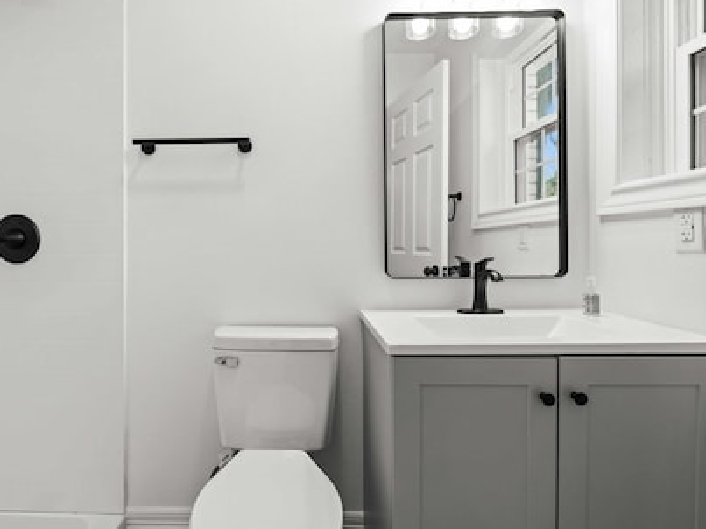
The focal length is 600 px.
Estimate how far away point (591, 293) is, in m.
1.87
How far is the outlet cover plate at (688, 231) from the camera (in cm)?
150.3
